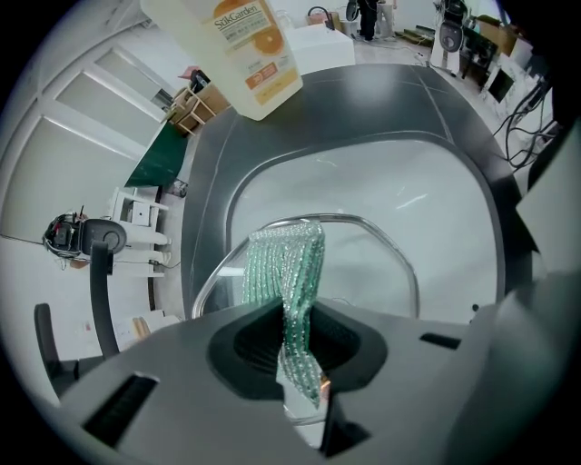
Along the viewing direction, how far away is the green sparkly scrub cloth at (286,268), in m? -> 0.096 m
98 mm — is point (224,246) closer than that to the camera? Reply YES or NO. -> NO
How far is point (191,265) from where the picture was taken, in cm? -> 16.2 cm
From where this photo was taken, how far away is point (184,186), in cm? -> 137.8 cm
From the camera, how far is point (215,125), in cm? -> 19.8 cm
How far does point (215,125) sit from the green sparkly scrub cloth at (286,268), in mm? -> 283 mm
